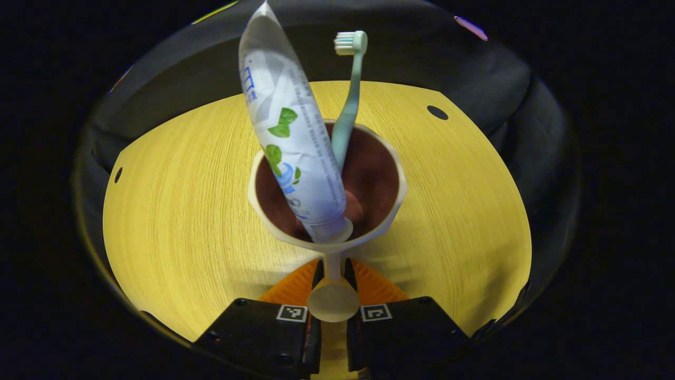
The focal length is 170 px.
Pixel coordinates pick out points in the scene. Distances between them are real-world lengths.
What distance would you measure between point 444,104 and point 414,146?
0.266 meters

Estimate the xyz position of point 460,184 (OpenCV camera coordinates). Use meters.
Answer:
(0.204, -0.012, 0.220)

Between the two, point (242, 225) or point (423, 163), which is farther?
point (423, 163)

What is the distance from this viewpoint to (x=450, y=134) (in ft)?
0.901

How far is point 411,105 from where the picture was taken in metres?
0.303

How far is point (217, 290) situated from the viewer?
13.0cm

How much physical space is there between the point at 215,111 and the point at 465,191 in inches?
20.63

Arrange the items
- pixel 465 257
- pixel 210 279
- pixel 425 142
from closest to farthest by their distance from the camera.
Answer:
pixel 210 279
pixel 465 257
pixel 425 142

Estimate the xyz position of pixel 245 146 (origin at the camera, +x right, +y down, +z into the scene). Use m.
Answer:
(-0.141, -0.079, 0.221)

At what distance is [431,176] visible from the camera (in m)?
0.222

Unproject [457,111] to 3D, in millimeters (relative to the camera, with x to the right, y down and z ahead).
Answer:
(343, -258, 327)

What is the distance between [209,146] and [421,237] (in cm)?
36.4

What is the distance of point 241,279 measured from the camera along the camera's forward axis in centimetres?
14.3

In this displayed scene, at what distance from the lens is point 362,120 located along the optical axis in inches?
10.23

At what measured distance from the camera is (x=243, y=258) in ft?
0.511

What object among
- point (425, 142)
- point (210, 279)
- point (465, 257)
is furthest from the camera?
point (425, 142)

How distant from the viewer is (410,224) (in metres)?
0.188

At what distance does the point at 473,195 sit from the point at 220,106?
54.7 centimetres

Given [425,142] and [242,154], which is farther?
[425,142]

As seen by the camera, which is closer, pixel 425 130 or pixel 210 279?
pixel 210 279

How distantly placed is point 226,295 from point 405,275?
0.718ft

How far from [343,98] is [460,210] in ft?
1.012

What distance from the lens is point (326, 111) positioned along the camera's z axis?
0.264 m
